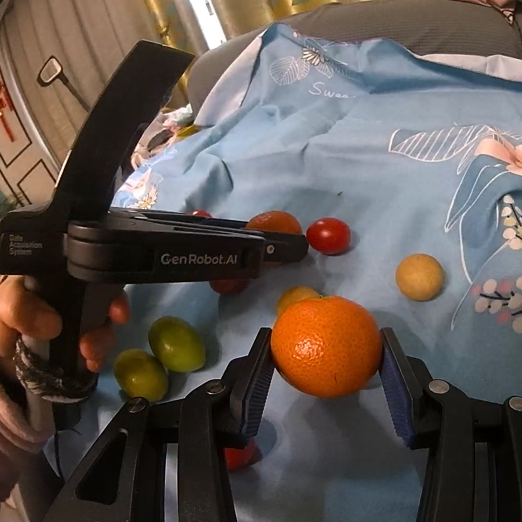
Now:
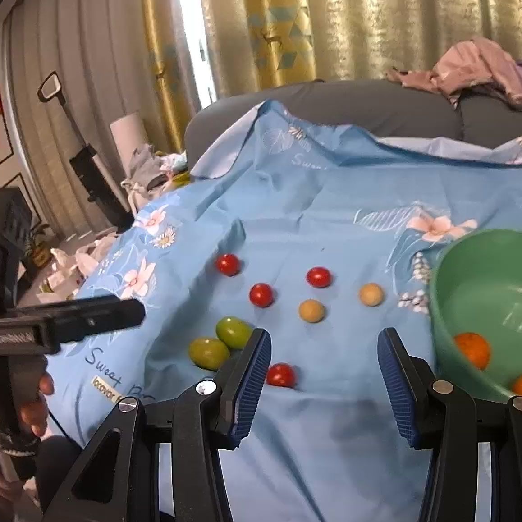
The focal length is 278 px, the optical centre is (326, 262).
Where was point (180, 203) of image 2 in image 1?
[173, 156]
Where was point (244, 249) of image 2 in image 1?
[229, 203]
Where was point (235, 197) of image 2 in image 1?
[233, 139]
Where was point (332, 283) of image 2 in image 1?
[352, 248]
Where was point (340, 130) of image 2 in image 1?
[367, 45]
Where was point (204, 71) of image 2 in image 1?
[213, 23]
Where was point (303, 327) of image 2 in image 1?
hidden
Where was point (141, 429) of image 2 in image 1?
on the gripper
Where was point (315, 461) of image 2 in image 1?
out of view
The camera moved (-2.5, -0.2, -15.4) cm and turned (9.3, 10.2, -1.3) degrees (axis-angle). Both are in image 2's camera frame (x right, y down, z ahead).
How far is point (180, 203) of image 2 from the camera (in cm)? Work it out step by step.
Match in image 1: (173, 156)
Lens distortion: too large to triangulate
Estimated depth ≈ 56.7 cm
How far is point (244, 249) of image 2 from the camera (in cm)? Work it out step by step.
Match in image 1: (229, 203)
Lens distortion: too large to triangulate
Estimated depth ≈ 42.0 cm
